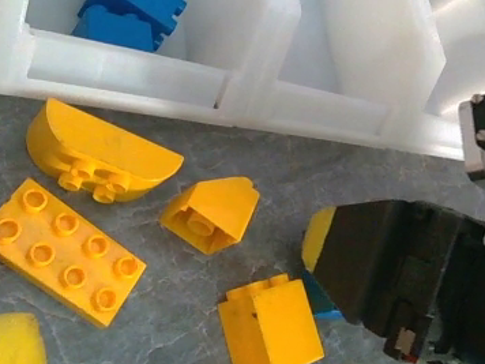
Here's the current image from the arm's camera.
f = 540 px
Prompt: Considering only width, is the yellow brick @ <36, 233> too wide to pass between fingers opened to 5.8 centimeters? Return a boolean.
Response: False

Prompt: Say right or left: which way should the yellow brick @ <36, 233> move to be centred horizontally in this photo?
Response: Right

